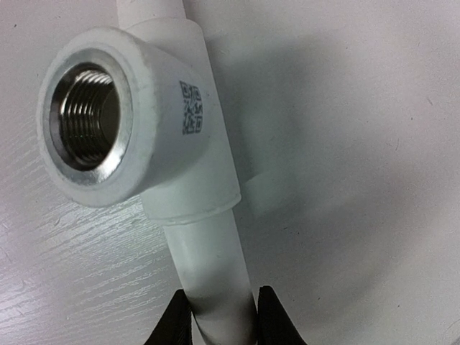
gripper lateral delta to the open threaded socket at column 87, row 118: 1.4 in left
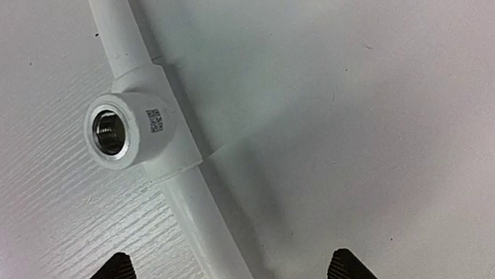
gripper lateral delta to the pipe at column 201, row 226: 0.8 in left
